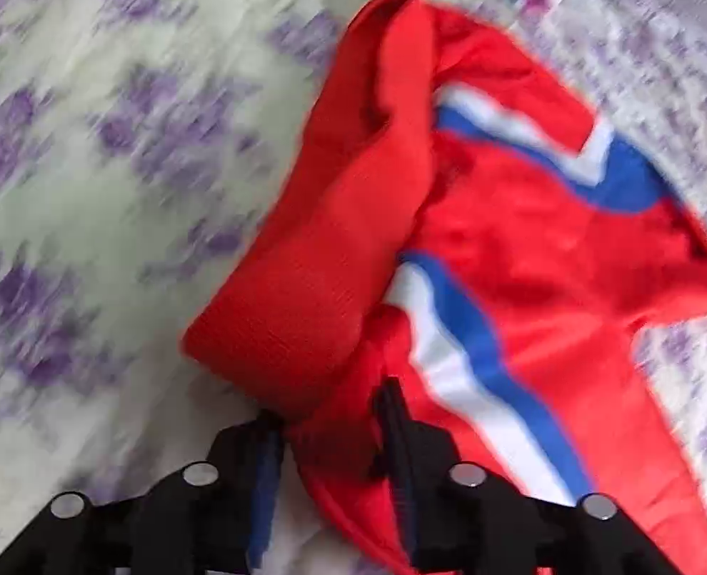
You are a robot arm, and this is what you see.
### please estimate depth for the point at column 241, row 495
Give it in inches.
Looks like 2.9 in.

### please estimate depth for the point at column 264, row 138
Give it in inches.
Looks like 6.9 in.

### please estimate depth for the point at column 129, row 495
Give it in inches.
Looks like 4.5 in.

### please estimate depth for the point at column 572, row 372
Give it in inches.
Looks like 7.8 in.

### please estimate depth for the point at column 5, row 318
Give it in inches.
Looks like 4.3 in.

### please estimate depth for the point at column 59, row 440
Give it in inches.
Looks like 4.3 in.

